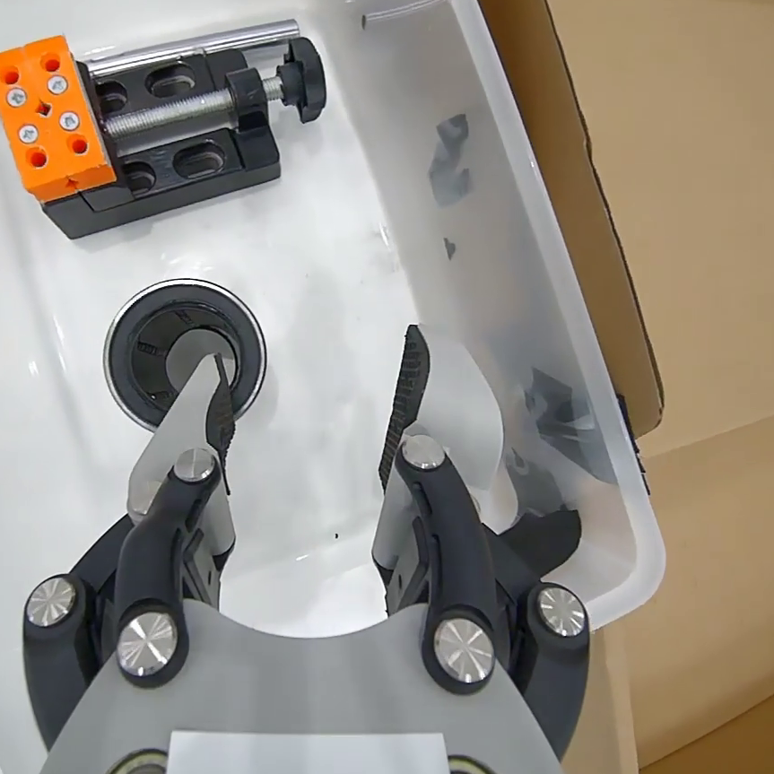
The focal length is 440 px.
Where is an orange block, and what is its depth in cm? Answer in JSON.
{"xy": [43, 103], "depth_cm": 16.1}
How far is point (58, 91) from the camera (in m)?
0.161
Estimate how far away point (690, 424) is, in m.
0.168
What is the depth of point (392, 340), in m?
0.219
